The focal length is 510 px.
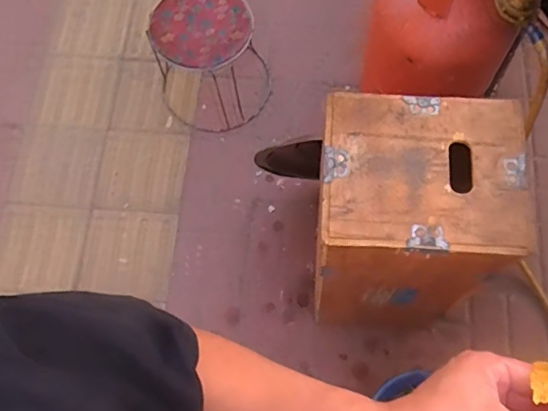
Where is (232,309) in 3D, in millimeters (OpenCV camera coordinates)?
(-111, 282, 1364)

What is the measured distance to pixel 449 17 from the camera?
1000mm

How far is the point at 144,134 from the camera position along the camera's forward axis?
1.552 meters

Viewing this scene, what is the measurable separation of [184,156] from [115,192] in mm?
224

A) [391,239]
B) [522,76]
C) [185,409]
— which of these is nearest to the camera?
[185,409]

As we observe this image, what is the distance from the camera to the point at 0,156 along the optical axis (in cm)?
151.6

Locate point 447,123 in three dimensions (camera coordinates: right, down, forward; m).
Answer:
(0.268, -0.126, 0.772)

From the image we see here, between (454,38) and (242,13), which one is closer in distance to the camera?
(454,38)

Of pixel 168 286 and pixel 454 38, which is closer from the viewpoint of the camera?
pixel 454 38

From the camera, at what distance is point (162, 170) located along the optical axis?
1.515 m

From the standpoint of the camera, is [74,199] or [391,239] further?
[74,199]

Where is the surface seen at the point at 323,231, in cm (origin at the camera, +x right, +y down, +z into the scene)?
(7.2, 3.7, 71.8)

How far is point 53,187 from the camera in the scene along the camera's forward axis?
1.480 m

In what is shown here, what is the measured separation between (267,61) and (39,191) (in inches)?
30.37

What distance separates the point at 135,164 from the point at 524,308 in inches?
46.05

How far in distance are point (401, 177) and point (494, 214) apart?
0.470 feet

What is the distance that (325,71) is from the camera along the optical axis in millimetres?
1662

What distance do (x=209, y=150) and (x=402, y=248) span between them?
3.080 ft

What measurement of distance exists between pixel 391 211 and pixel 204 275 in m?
0.796

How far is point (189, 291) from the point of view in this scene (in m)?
1.384

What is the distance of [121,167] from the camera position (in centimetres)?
150.4

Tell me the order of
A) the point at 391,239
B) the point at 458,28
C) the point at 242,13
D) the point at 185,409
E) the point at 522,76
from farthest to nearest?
the point at 522,76, the point at 242,13, the point at 458,28, the point at 391,239, the point at 185,409

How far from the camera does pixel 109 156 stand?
1.521 m
